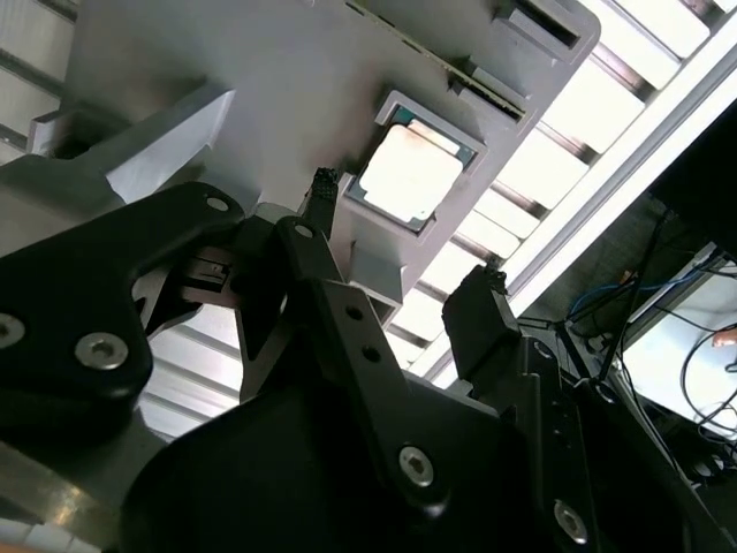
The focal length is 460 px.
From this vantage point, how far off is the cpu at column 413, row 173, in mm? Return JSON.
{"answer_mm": 234}
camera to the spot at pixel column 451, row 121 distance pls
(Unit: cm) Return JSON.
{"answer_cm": 23}
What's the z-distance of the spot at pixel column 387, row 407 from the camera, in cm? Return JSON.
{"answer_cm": 7}
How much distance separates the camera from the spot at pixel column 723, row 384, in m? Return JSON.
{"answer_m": 1.33}
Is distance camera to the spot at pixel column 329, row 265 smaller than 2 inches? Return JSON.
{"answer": false}
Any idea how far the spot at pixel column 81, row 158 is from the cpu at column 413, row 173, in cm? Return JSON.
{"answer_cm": 15}
